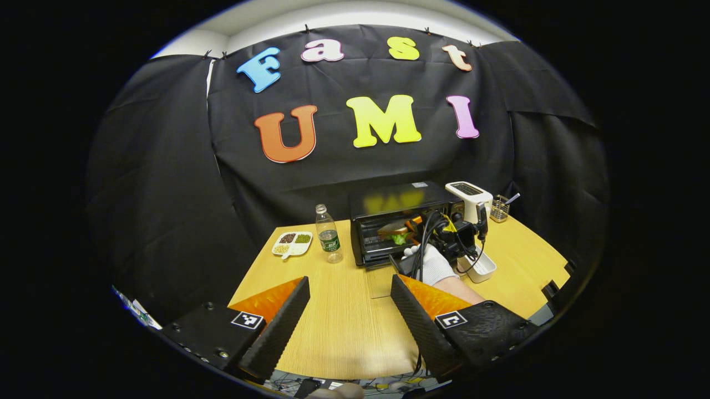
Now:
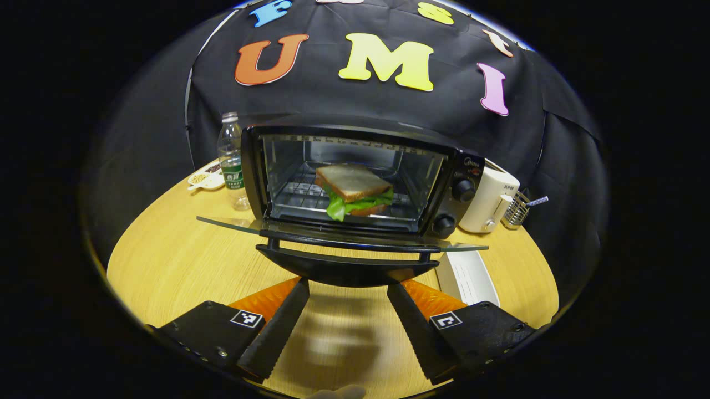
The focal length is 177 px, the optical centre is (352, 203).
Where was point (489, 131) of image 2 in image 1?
[469, 151]
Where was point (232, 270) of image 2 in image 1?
[360, 292]
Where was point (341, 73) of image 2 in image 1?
[356, 143]
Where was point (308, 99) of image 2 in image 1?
[337, 169]
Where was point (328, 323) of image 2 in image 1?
hidden
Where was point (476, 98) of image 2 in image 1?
[453, 132]
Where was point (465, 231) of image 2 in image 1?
hidden
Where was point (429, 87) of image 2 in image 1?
[419, 137]
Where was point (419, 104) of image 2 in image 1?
[415, 153]
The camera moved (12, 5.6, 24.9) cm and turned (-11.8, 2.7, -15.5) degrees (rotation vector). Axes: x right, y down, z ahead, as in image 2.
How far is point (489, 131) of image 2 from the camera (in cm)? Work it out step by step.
Same point in image 1: (469, 151)
Lens distortion: too large to triangulate
Depth ≈ 51.8 cm
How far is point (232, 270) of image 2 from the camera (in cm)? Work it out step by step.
Same point in image 1: (360, 292)
Lens distortion: too large to triangulate
Depth ≈ 19.9 cm
